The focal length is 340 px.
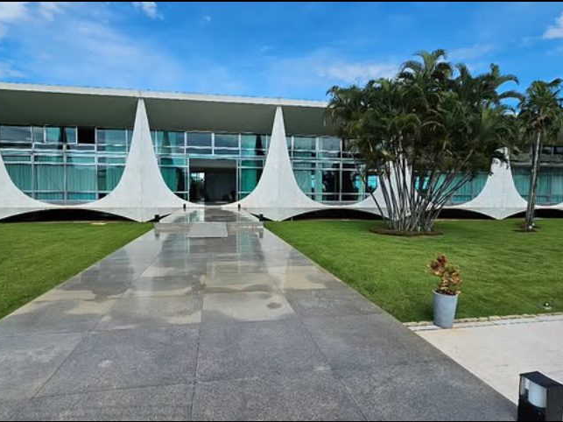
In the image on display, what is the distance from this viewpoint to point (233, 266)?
8179mm

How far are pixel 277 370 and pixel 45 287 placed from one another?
206 inches

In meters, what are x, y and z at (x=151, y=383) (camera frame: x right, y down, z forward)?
(-1.23, 1.62, 3.18)

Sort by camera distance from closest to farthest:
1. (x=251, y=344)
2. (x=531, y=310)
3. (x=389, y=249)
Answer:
(x=251, y=344), (x=531, y=310), (x=389, y=249)

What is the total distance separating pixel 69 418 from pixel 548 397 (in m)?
3.73

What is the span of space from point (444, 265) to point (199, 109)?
20566 millimetres

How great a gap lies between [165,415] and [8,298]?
4657 mm

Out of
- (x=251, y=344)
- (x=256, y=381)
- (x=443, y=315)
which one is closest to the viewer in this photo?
(x=256, y=381)

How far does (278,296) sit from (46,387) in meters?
3.57

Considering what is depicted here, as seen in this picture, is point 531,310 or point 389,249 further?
point 389,249

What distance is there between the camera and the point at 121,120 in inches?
933

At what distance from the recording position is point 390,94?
50.7 feet

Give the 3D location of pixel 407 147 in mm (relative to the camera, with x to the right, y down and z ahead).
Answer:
(5635, -2854, 15775)

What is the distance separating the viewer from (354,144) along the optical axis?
16501 mm

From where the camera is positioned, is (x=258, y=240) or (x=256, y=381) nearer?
(x=256, y=381)

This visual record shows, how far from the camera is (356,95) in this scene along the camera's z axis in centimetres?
1625

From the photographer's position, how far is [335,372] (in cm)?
348

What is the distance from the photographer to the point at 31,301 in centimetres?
545

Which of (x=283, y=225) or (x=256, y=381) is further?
(x=283, y=225)

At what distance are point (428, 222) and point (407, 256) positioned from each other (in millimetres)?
7860

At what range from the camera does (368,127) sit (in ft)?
50.0

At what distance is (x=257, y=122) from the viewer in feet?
82.5

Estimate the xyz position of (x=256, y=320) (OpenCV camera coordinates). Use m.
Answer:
(-0.36, 1.54, 4.84)
